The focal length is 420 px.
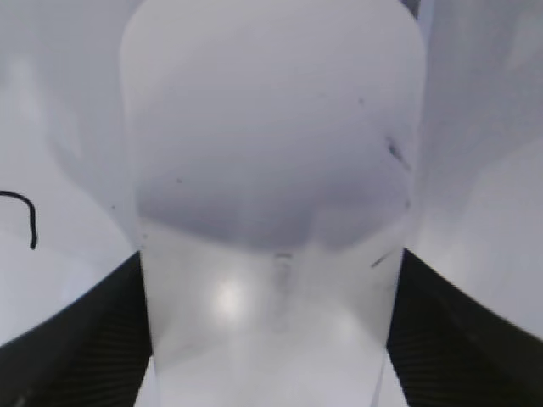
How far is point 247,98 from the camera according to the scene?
0.08 meters

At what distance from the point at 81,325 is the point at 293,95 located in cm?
5.9

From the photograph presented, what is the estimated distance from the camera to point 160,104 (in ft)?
0.26

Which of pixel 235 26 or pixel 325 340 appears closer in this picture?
pixel 235 26

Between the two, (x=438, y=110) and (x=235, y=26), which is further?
(x=438, y=110)

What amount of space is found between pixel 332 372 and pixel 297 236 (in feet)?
0.14

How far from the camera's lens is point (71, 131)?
0.10 meters

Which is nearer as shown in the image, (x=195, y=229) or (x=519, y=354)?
(x=519, y=354)

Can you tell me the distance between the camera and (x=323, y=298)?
0.10 meters

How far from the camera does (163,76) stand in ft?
0.26

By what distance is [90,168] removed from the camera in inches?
4.30

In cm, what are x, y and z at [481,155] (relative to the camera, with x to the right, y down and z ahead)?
(6.6, -1.0, 13.3)

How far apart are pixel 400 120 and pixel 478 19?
5.3cm

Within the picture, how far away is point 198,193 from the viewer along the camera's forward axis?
8.7 centimetres

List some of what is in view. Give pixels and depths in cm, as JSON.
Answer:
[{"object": "eraser", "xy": [271, 170], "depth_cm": 8.4}]

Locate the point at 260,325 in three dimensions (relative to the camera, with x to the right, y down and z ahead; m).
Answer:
(-0.003, 0.033, 0.100)

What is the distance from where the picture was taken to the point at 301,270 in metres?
0.09
